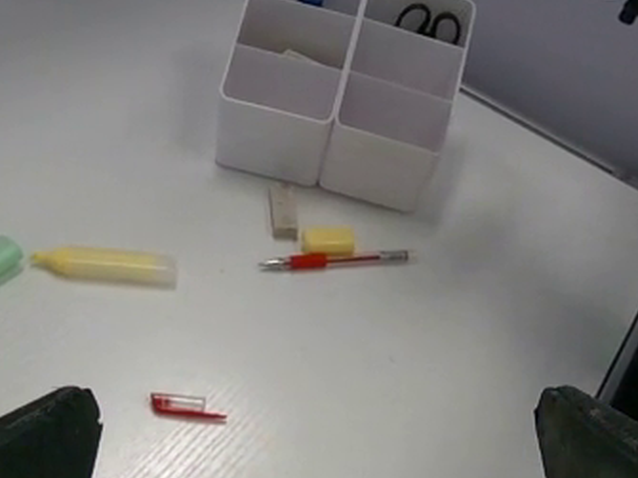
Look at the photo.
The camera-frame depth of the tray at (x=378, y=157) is 62.5 cm.
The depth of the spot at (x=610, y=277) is 65.9 cm.
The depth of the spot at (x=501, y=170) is 74.2 cm.
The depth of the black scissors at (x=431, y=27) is 69.0 cm.
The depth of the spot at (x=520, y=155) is 76.7 cm.
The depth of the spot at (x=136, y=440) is 45.7 cm.
